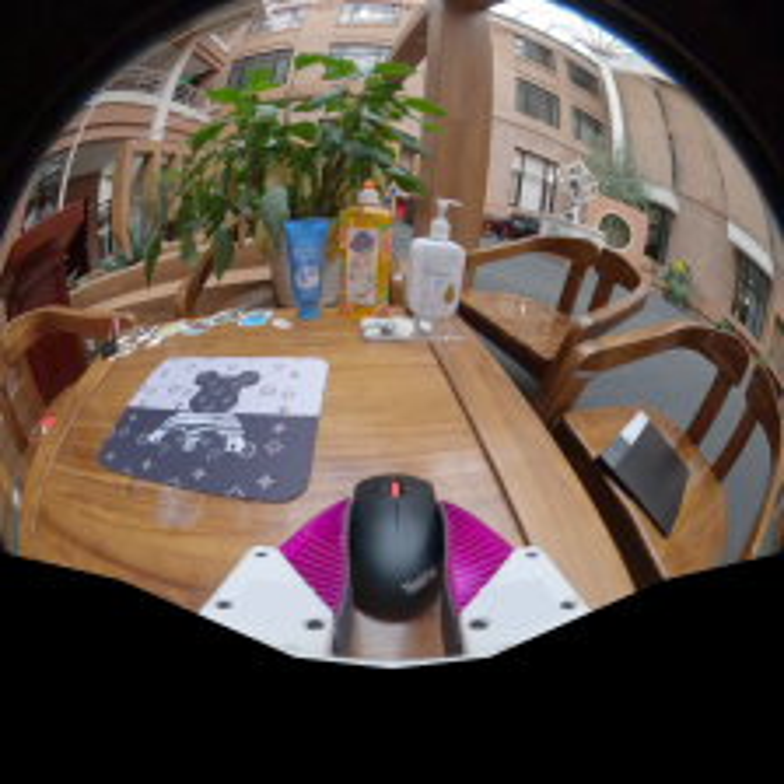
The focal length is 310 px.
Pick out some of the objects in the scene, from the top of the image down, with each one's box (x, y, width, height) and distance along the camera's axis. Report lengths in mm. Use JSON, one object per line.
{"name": "yellow liquid bottle", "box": [340, 182, 52, 136], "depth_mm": 396}
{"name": "white pump bottle", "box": [406, 200, 60, 118], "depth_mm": 443}
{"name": "blue squeeze tube", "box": [284, 217, 45, 101], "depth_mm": 405}
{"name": "wooden chair", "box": [458, 238, 193, 158], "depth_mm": 883}
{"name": "bear print mouse pad", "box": [98, 357, 231, 147], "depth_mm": 267}

